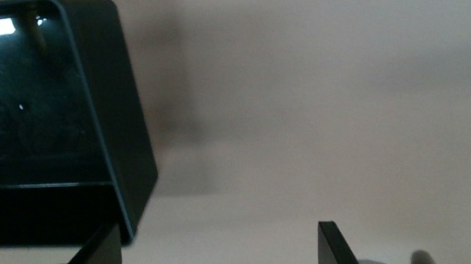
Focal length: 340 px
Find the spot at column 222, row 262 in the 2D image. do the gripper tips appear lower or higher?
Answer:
In the 2D image, the gripper tips appear higher than the spot at column 222, row 262.
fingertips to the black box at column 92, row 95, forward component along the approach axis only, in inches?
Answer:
Looks like 3.9 in.
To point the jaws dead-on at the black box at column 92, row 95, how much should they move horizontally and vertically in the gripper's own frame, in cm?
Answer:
Move 10.2 cm to the left and 5.7 cm up.
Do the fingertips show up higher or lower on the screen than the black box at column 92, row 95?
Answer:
The fingertips are lower in the image.
